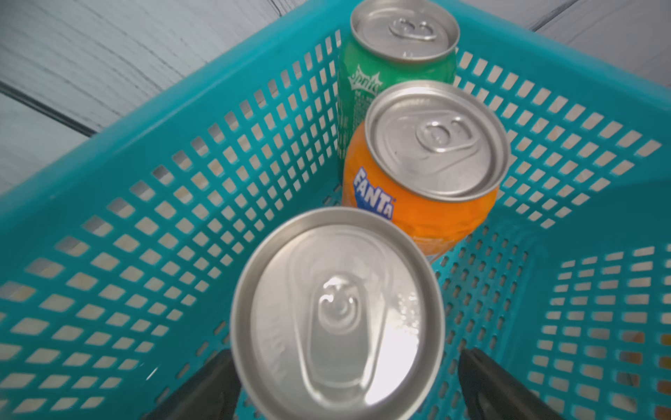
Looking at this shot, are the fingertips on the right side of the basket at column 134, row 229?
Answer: Yes
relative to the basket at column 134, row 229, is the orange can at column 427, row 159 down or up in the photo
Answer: up
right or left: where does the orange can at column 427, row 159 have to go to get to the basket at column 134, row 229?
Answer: left
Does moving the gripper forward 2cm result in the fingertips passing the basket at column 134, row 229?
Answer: No
